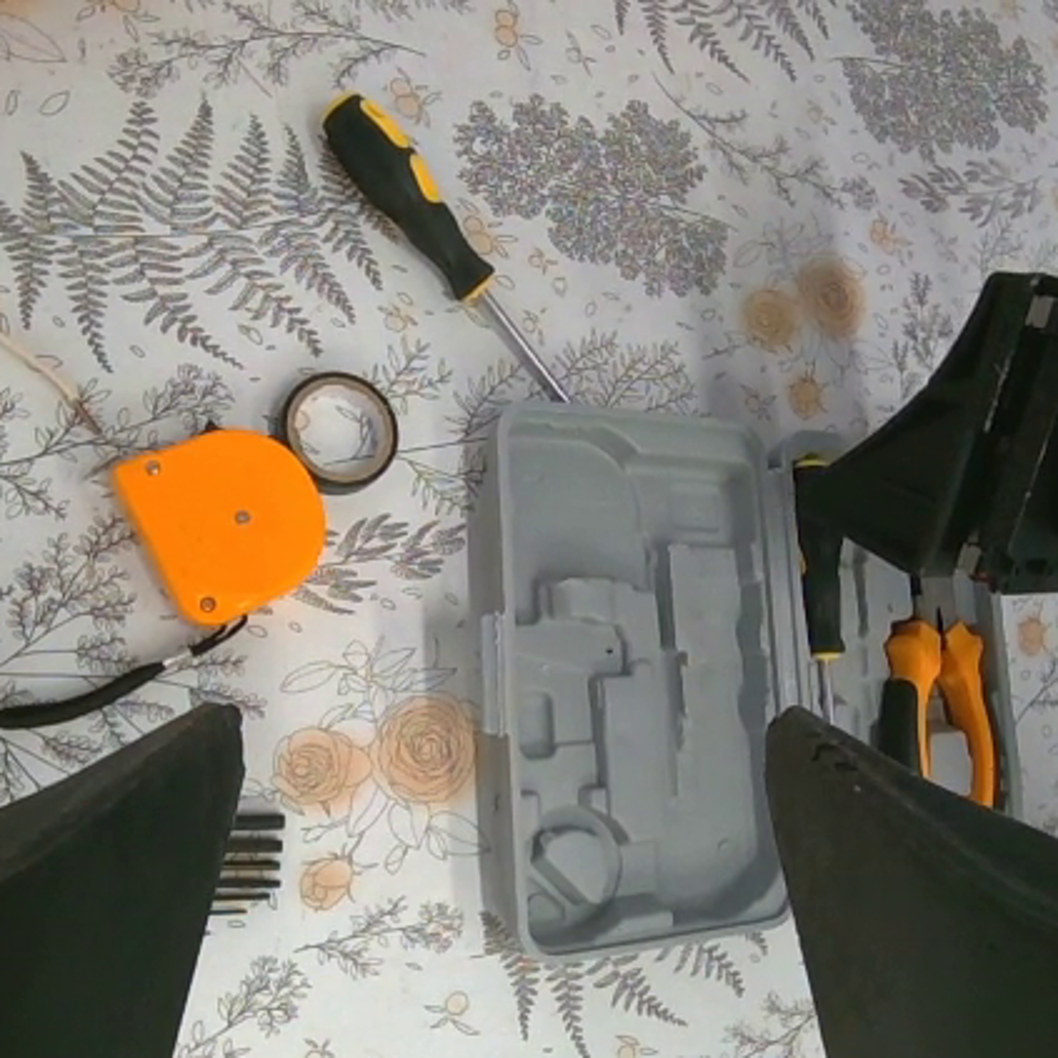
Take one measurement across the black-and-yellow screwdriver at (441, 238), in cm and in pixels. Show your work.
True span ~ 13.5 cm
Opposite edges: (337, 100), (562, 400)
Span in pixels = sqrt((562 - 337)**2 + (400 - 100)**2) = 375 px
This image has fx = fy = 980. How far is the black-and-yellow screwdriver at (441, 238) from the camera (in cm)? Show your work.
Distance = focal length * true span / span in pixels = 980 * 13.5 / 375 = 35.3 cm
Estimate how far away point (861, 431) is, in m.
0.455
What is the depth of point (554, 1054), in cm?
35.6
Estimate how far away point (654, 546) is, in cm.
39.3
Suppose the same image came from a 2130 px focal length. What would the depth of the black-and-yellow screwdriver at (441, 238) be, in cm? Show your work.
Distance = focal length * true span / span in pixels = 2130 * 13.5 / 375 = 76.7 cm
